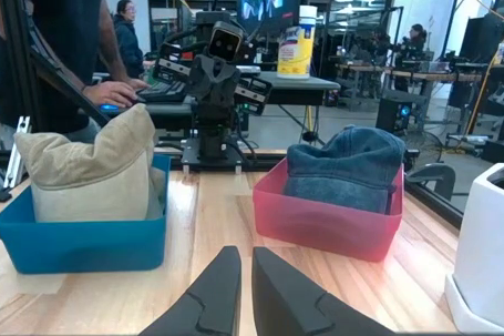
Q1. How far forward is the hat @ x=342, y=174, measured from the fingertips along where the gripper points in m?
A1. 0.383m or so.

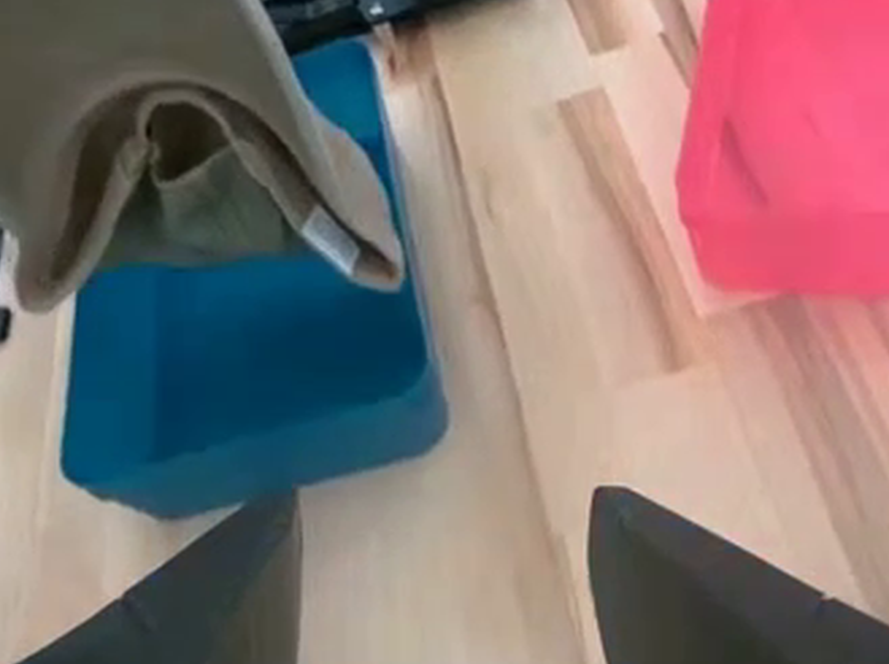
Q2. How far forward is the tan hat @ x=147, y=149, measured from the fingertips along where the gripper points in m?
A2. 0.302m or so.

